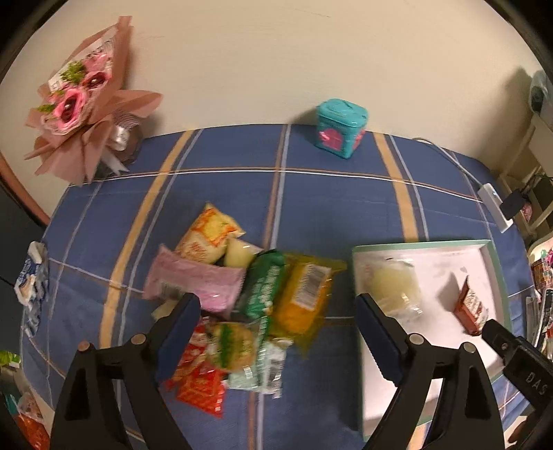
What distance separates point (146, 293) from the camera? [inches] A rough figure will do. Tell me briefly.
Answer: The z-distance from the camera to point (146, 293) is 8 in.
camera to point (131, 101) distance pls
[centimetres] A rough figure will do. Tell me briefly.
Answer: In camera coordinates, point (131, 101) has a depth of 25 cm.
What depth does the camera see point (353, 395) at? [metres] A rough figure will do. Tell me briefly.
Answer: Along the camera's viewing axis, point (353, 395) is 0.18 m out.
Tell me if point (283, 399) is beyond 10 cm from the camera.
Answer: Yes.
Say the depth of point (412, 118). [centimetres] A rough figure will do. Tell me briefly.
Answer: The camera is separated from point (412, 118) by 35 cm.
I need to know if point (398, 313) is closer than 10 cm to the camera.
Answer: No.
